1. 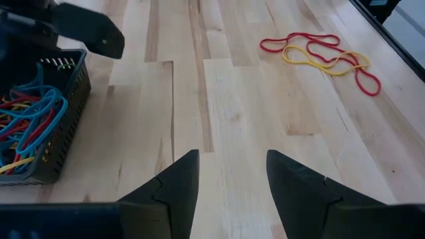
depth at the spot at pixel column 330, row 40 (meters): 0.360
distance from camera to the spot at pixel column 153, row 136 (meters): 0.245
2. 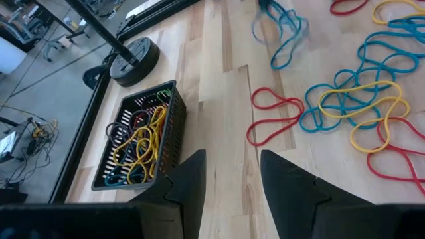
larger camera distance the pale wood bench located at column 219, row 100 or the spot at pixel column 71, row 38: spot at pixel column 71, row 38
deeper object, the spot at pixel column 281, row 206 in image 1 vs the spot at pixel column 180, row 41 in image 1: spot at pixel column 180, row 41 in image 1
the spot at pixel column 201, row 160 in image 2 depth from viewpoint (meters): 0.091
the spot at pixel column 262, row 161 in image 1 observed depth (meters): 0.233
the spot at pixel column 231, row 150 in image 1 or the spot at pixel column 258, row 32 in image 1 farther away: spot at pixel column 258, row 32 in image 1
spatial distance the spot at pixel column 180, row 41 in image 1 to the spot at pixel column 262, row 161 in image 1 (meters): 0.231
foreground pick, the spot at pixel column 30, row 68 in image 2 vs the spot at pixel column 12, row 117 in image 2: spot at pixel column 12, row 117 in image 2
